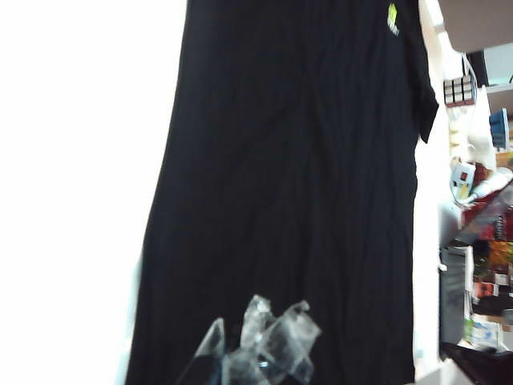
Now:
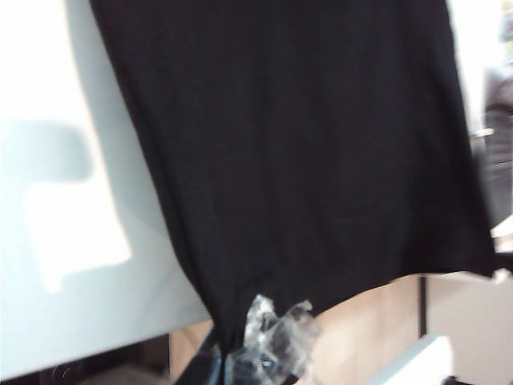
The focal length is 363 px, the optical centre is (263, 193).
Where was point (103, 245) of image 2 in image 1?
out of view
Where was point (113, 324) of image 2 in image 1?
out of view
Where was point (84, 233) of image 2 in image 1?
out of view
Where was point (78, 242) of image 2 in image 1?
out of view
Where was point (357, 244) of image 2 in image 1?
out of view
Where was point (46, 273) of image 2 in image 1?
out of view
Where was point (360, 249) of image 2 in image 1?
out of view
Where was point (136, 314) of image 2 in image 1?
out of view
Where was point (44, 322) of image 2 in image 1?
out of view
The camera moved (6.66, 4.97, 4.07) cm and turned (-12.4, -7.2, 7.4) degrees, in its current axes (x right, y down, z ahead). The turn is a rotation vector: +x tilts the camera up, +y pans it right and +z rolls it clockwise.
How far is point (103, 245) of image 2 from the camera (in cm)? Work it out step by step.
Same point in image 1: out of view, so can't triangulate
Depth by eye ≈ 17.1 cm
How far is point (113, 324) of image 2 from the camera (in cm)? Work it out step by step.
Same point in image 1: out of view, so can't triangulate
Depth by eye ≈ 17.5 cm
